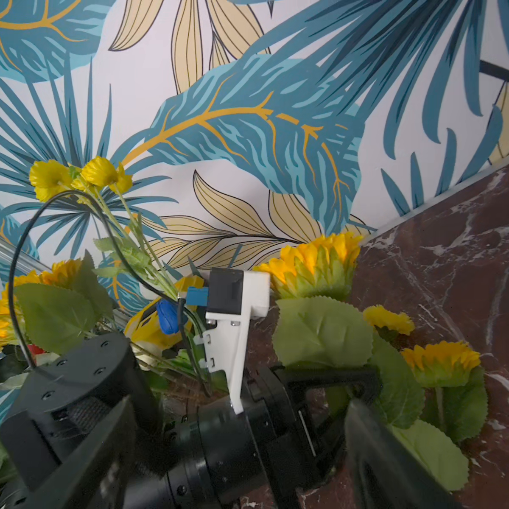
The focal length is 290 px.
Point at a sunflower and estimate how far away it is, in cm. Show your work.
Pixel: (443, 363)
Edge pixels: (439, 343), (441, 386)
Size in the image = √((441 − 439)² + (386 − 343)²) = 43 px
Real size ≈ 4.7 cm
Distance from the camera = focal length × real size / size in the image = 290 × 4.7 / 43 = 31.7 cm
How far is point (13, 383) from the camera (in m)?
0.335
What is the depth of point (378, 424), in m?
0.079
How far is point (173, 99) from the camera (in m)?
0.527
